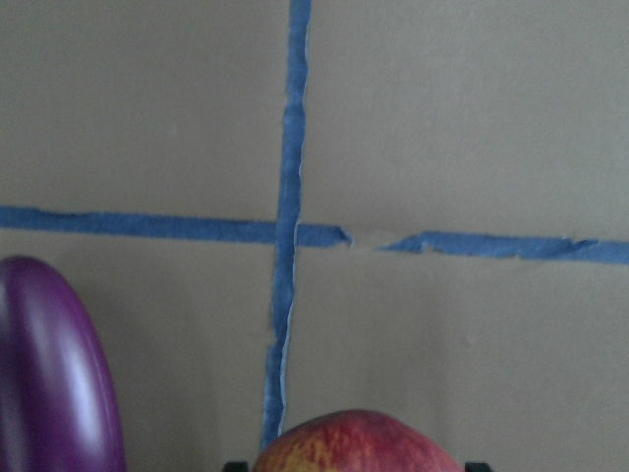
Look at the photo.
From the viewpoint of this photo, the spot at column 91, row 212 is 0.21 meters away.
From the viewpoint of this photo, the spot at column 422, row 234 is 0.21 meters away.
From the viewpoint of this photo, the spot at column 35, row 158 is 0.21 meters away.
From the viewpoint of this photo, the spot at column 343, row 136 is 0.21 meters away.
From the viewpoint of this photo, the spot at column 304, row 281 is 0.20 meters away.
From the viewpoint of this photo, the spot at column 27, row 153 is 0.21 meters away.
